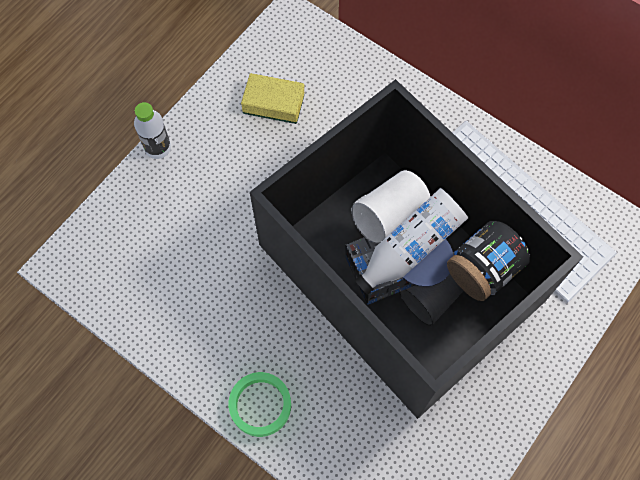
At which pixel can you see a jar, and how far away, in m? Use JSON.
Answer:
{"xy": [488, 260], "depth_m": 1.220}

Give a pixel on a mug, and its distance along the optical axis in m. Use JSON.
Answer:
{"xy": [389, 205], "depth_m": 1.253}

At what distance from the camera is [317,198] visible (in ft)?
4.705

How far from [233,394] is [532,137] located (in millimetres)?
965

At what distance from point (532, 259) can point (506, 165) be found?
23.7 cm

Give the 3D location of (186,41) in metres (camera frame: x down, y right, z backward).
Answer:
(-0.579, -0.390, -2.410)

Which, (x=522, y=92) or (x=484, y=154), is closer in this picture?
(x=484, y=154)

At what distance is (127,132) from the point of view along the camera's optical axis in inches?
90.53

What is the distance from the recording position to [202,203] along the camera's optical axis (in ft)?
4.826

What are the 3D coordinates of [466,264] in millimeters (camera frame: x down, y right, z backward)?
(36, 217, -1224)

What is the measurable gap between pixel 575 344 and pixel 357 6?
95.8 cm

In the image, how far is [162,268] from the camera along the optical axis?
142.6 centimetres

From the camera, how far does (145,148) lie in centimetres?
147.6

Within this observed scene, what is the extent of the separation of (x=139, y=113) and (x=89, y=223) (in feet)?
0.726

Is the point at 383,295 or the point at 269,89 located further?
the point at 269,89

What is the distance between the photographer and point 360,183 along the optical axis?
1.482 m

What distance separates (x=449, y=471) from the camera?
1.301 meters

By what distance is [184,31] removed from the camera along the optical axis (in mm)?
2423

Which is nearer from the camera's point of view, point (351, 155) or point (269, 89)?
point (351, 155)
